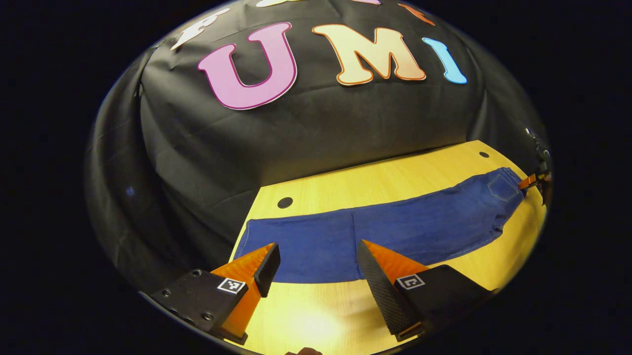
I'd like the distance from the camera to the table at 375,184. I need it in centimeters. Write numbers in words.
forty-five centimetres

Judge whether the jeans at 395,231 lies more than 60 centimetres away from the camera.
no

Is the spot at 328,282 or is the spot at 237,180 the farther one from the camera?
the spot at 237,180

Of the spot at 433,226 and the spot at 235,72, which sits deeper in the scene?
the spot at 235,72

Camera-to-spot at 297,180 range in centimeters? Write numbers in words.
fifty-eight centimetres

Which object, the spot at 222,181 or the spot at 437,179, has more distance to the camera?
the spot at 222,181

